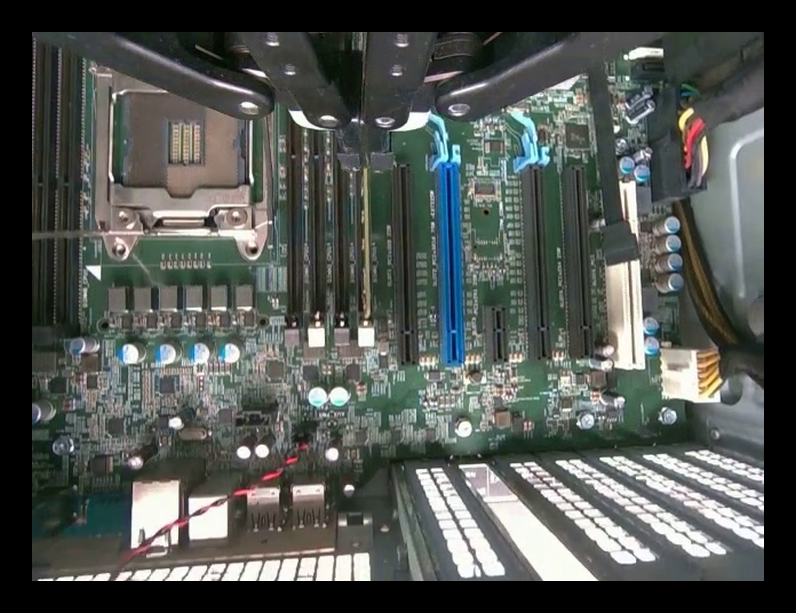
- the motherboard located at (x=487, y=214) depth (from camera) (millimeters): 213
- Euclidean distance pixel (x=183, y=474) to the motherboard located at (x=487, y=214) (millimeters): 171
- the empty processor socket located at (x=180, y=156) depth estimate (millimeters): 197
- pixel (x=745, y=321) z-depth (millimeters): 192
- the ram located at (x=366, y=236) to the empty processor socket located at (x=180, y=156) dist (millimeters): 89
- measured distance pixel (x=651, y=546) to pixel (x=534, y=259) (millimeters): 124
